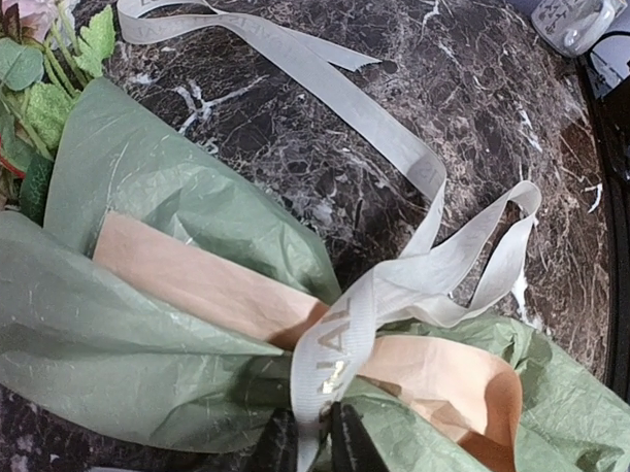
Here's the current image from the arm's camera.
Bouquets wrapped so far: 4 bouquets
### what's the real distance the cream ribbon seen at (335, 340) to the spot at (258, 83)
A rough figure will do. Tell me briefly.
Looks like 17 cm.

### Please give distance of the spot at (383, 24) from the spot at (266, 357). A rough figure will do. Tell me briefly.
Estimated: 27 cm.

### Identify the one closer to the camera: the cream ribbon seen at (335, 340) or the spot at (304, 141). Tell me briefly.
I'd say the cream ribbon seen at (335, 340).

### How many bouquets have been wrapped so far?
4 bouquets

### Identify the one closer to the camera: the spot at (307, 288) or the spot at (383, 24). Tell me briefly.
The closer one is the spot at (307, 288).

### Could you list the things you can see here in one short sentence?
I can see green and peach wrapping paper, a pale ribbon, some leaves and part of a pink flower on a dark marbled surface.

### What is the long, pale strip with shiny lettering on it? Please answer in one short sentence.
It is a ribbon tied around the wrapping paper.

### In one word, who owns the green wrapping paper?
Unknown

